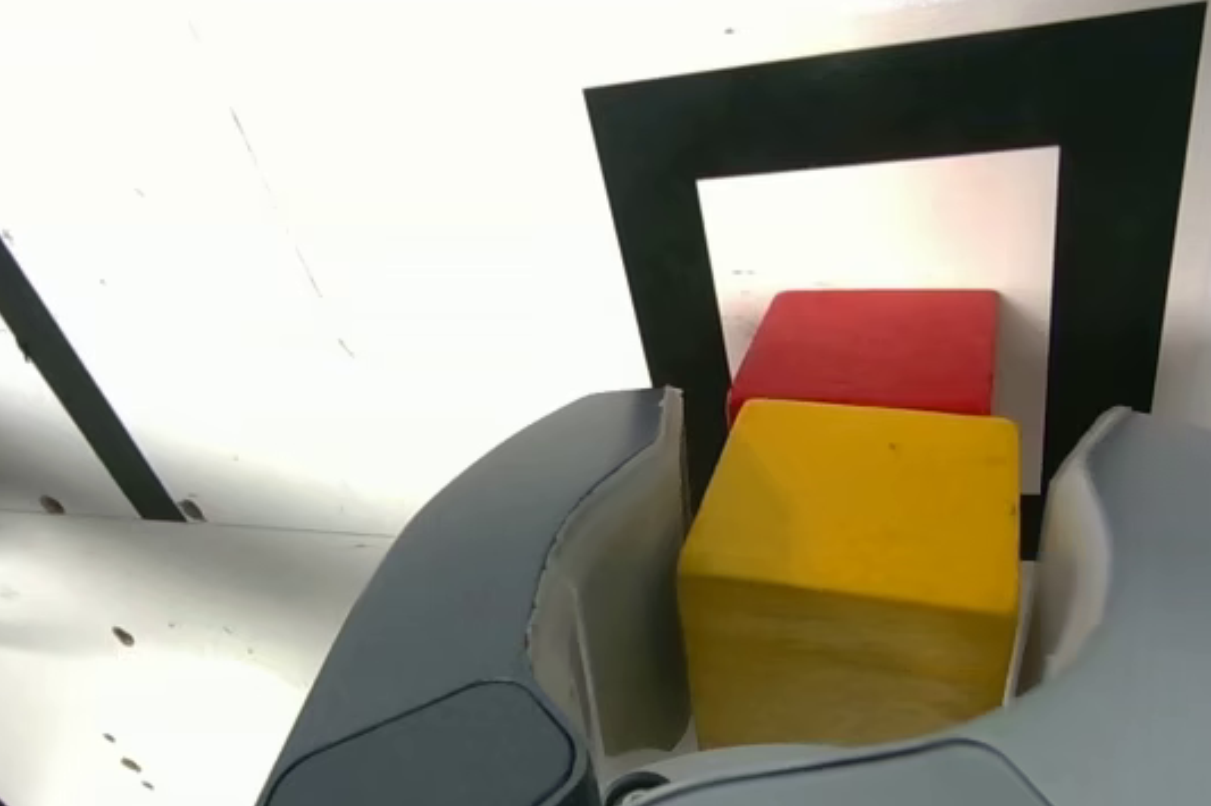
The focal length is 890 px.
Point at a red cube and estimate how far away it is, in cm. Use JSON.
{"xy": [869, 350], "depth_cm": 14.7}
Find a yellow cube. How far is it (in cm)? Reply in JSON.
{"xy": [855, 573], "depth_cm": 10.3}
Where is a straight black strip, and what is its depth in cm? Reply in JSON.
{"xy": [39, 341], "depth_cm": 24.7}
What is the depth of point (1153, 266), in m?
0.15
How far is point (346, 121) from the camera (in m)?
0.18
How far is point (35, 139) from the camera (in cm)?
20.3
